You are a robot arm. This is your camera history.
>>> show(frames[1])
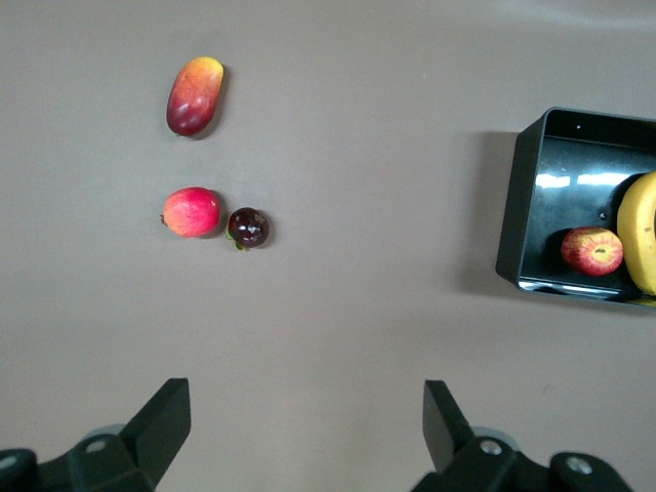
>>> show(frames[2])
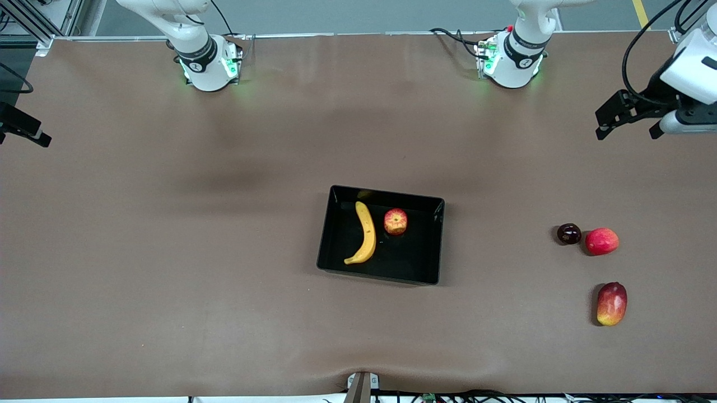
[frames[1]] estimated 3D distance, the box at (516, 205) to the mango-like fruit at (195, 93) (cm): 49
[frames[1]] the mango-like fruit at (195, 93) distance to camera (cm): 56
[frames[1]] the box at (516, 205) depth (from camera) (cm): 57
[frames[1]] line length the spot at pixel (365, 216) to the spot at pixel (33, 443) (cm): 68
